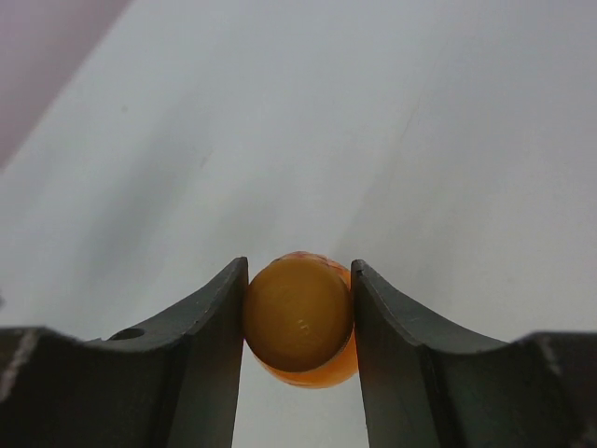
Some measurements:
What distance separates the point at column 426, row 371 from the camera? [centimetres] The estimated depth of the point at column 426, row 371 from the camera is 5.8cm.
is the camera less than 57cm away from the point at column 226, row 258 Yep.
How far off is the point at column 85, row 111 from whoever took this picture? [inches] The range from the camera to the point at column 85, row 111 is 18.2in.
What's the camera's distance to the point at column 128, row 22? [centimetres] In camera coordinates, the point at column 128, row 22 has a depth of 49.6cm.
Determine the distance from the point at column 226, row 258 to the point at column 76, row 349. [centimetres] The distance separating the point at column 226, row 258 and the point at column 76, row 349 is roughly 33.8cm.
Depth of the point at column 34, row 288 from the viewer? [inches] Looking through the camera, the point at column 34, row 288 is about 15.7in away.
